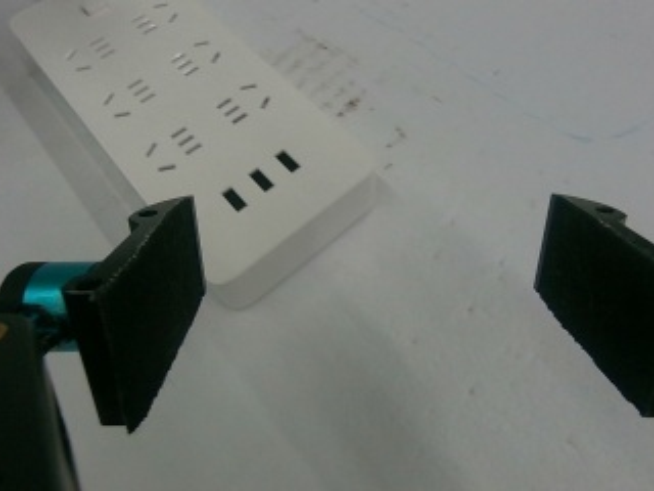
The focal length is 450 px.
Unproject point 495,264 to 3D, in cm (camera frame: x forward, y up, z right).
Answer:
(19.3, -0.8, 7.4)

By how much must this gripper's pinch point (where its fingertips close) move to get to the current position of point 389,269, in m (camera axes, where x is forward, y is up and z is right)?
(0.083, -0.004, 0.017)

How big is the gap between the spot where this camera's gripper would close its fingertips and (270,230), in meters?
0.07

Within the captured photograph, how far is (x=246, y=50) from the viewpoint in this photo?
0.729 feet

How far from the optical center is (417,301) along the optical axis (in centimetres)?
18.8

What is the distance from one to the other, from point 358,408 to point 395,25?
0.22 m

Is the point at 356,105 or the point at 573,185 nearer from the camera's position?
the point at 573,185

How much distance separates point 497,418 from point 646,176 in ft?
0.45

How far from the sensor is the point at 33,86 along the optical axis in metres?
0.27

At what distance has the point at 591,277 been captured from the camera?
0.09 metres

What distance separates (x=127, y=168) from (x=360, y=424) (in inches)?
5.70

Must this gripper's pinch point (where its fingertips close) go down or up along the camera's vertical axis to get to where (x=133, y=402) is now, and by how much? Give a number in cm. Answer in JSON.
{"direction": "down", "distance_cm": 2.1}

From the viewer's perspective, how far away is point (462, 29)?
260mm

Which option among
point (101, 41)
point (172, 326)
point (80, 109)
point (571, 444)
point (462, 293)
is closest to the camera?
point (172, 326)

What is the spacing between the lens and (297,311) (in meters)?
0.19

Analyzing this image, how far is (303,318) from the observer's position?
189 millimetres

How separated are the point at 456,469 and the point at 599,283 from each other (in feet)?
0.34

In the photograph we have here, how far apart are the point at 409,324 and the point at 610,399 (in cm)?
7.9

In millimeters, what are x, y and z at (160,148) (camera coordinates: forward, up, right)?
(198, 43, -74)

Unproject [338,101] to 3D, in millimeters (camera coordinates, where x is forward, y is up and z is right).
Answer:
(242, 79, 6)

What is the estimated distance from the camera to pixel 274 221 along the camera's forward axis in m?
0.18

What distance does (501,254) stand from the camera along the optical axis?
19.4cm

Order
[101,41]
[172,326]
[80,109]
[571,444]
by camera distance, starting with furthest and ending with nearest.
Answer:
[101,41] > [80,109] > [571,444] > [172,326]

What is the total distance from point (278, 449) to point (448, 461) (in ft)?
0.20

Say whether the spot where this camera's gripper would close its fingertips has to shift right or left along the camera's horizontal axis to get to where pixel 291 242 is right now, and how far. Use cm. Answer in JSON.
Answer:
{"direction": "left", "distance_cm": 2.5}

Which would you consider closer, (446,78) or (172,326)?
(172,326)

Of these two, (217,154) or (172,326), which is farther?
(217,154)
